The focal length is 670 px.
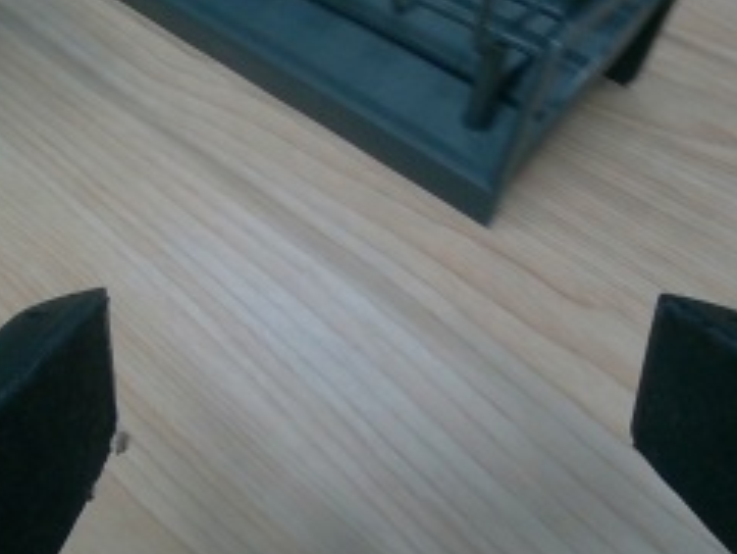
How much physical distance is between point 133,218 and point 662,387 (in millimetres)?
152

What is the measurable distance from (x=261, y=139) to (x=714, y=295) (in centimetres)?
14.1

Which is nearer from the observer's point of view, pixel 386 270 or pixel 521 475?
pixel 521 475

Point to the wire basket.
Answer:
(426, 26)

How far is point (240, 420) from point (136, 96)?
13.0 cm

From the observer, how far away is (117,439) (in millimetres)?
148

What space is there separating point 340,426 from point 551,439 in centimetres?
5.0

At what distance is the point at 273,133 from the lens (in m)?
0.220

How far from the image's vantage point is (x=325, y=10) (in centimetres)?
23.0

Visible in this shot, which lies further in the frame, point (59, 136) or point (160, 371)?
point (59, 136)

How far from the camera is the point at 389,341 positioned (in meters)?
0.173

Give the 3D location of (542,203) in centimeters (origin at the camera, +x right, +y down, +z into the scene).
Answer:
(5.2, -2.2, 20.8)

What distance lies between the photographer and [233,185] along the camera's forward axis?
0.667 feet

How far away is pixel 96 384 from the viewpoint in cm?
8.3

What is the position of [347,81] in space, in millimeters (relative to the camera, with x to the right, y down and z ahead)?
(-7, -62, 214)

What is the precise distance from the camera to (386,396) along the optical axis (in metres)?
0.164

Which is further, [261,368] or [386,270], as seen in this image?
[386,270]

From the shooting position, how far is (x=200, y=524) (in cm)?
14.1
